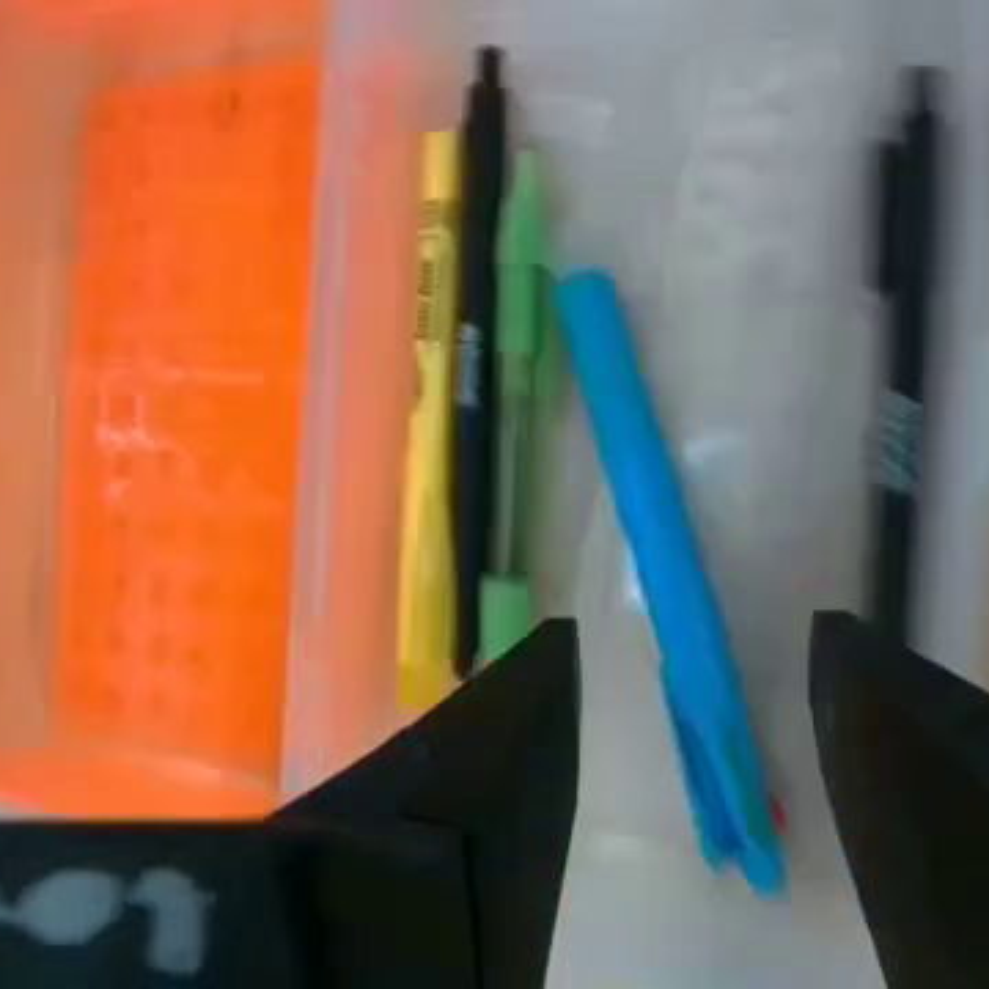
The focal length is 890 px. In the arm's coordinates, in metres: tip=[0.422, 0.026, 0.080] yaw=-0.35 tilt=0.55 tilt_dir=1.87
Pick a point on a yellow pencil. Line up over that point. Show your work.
Yellow pencil: at (429, 575)
Where the gripper would land: (808, 627)
Offset right in the image ≈ -0.081 m
Offset up in the image ≈ 0.011 m
Image right, in the arm's axes = (cos(yaw), sin(yaw)) = (cos(-0.35), sin(-0.35)) = (0.939, -0.343)
Image up, in the arm's axes = (-sin(yaw), cos(yaw)) = (0.343, 0.939)
Move = offset right × image right + offset up × image up = -0.081 × (0.939, -0.343) + 0.011 × (0.343, 0.939) = (-0.072, 0.038) m
New position = tip + move = (0.422, 0.026) + (-0.072, 0.038) = (0.350, 0.064) m
Distance to move = √((-0.072)² + 0.038²) = 0.081 m
Lined up before moving (within 0.02 m)? 0.081 ≥ 0.02, so no
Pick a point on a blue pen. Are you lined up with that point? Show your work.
Blue pen: at (704, 690)
Where the gripper would land: (808, 627)
Offset right in the image ≈ -0.019 m
Offset up in the image ≈ -0.012 m
Image right, in the arm's axes = (cos(yaw), sin(yaw)) = (cos(-0.35), sin(-0.35)) = (0.939, -0.343)
Image up, in the arm's axes = (-sin(yaw), cos(yaw)) = (0.343, 0.939)
Move = offset right × image right + offset up × image up = -0.019 × (0.939, -0.343) + (-0.012) × (0.343, 0.939) = (-0.022, -0.005) m
New position = tip + move = (0.422, 0.026) + (-0.022, -0.005) = (0.400, 0.021) m
Distance to move = √((-0.022)² + (-0.005)²) = 0.023 m
Lined up (within 0.02 m)? 0.023 ≥ 0.02, so no
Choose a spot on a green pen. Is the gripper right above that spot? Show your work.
Green pen: at (509, 608)
Where the gripper would land: (808, 627)
Offset right in the image ≈ -0.062 m
Offset up in the image ≈ 0.004 m
Image right, in the arm's axes = (cos(yaw), sin(yaw)) = (cos(-0.35), sin(-0.35)) = (0.939, -0.343)
Image up, in the arm's axes = (-sin(yaw), cos(yaw)) = (0.343, 0.939)
Move = offset right × image right + offset up × image up = -0.062 × (0.939, -0.343) + 0.004 × (0.343, 0.939) = (-0.057, 0.025) m
New position = tip + move = (0.422, 0.026) + (-0.057, 0.025) = (0.365, 0.051) m
Distance to move = √((-0.057)² + 0.025²) = 0.062 m
Lined up (within 0.02 m)? 0.062 ≥ 0.02, so no
